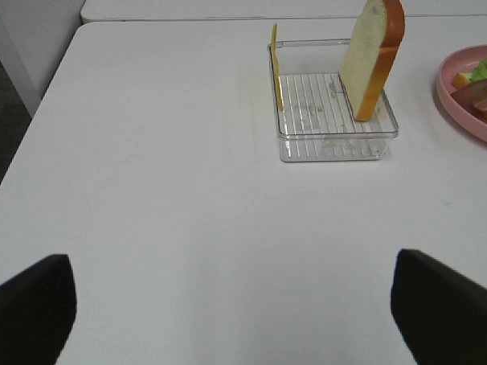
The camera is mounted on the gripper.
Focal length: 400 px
How far forward must the end effector still travel before its fingertips come level with the slice at column 378, row 32 in cm?

37.2 centimetres

Tell me whether the slice at column 378, row 32 is left or right of the end effector.

Right

To have my jaws aim straight at the slice at column 378, row 32, which way in my camera view: up or down?

Up

